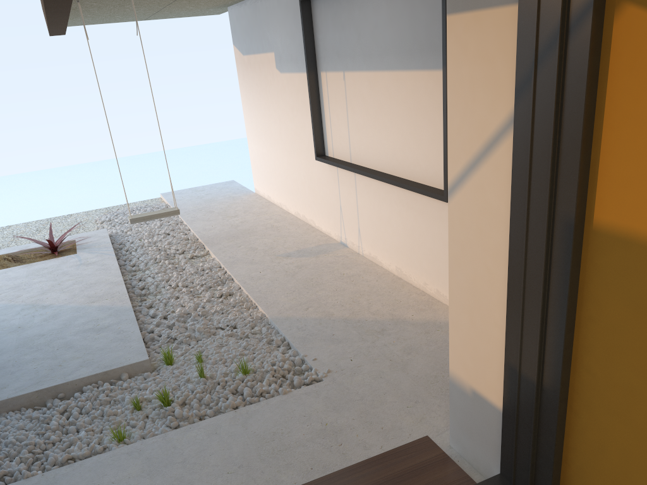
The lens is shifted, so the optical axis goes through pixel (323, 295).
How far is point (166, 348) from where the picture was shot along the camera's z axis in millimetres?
3390

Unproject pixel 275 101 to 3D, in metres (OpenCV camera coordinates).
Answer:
(-0.49, -2.01, 5.77)

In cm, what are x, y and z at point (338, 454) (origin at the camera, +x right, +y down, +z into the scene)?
(7, 71, 248)

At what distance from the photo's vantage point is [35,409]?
3.15m

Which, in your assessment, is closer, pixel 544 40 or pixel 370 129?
pixel 544 40

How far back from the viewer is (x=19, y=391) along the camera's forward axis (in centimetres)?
313

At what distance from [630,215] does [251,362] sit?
2329mm

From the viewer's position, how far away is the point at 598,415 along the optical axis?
1604 millimetres

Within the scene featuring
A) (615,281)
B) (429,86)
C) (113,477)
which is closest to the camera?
(615,281)

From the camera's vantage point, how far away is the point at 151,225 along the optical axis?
641 cm

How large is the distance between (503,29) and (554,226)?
0.57 m

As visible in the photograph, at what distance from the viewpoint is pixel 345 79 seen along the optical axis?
421 cm

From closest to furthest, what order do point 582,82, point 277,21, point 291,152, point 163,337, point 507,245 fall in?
point 582,82
point 507,245
point 163,337
point 277,21
point 291,152

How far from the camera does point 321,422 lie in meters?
2.70

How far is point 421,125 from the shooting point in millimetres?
3450

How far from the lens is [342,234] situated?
504 cm

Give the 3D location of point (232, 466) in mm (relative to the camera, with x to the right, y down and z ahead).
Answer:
(-405, 759, 2472)

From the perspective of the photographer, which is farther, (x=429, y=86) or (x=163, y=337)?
(x=163, y=337)

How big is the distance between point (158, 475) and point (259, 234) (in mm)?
3449

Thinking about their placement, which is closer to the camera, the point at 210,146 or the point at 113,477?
the point at 113,477

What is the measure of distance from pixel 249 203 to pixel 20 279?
2793 mm

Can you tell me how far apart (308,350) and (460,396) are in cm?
126

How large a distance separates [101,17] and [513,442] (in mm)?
6239
